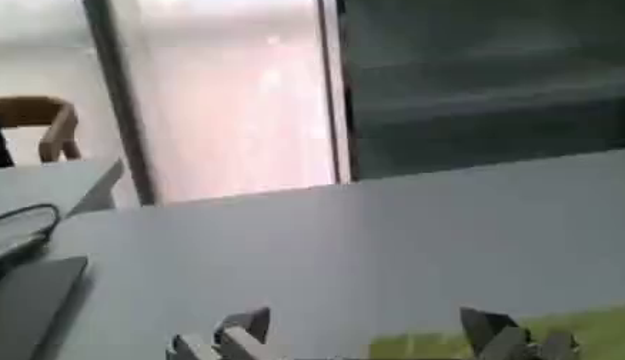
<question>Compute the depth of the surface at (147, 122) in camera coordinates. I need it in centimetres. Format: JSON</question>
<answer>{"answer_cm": 166.0}</answer>
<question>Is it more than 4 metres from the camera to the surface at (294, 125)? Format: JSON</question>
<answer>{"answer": false}</answer>
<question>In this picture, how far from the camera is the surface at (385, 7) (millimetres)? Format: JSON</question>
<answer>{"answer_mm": 1308}</answer>
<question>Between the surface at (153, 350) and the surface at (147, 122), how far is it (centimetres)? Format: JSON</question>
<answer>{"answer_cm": 146.5}</answer>
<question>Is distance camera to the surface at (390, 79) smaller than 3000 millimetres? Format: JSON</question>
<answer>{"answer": true}</answer>
